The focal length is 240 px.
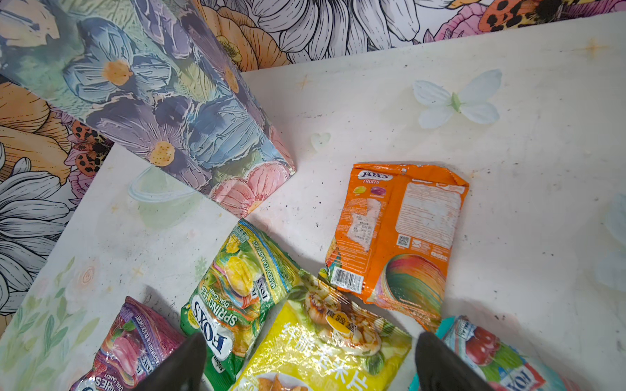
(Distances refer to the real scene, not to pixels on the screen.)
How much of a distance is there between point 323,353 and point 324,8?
1.486 ft

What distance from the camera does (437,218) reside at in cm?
24.2

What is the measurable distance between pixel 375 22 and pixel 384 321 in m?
0.406

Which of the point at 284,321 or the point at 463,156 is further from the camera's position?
the point at 463,156

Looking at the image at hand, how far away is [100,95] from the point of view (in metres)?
0.192

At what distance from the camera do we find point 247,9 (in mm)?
425

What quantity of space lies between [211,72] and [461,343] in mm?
309

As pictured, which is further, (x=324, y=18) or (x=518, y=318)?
(x=324, y=18)

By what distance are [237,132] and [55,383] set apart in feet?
1.572

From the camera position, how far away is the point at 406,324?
231 mm

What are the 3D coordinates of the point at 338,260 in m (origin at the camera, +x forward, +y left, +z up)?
(0.256, -0.028, -0.067)

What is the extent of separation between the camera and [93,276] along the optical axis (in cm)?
42.7

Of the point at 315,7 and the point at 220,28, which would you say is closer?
the point at 315,7

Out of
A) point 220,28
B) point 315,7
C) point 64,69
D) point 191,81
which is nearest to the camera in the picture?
point 64,69

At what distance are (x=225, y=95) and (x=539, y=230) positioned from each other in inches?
13.10

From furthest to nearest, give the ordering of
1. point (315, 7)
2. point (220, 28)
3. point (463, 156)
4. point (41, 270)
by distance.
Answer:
point (41, 270)
point (220, 28)
point (315, 7)
point (463, 156)

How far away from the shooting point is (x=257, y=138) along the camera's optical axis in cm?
28.9

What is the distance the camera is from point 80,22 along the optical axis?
0.170 meters

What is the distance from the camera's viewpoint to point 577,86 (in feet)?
0.893

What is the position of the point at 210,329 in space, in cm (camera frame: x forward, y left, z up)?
(27.0, 12.0, -14.7)

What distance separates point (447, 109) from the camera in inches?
12.45

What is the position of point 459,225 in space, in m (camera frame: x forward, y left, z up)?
(0.253, -0.158, -0.031)

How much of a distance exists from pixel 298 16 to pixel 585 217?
45.1 centimetres
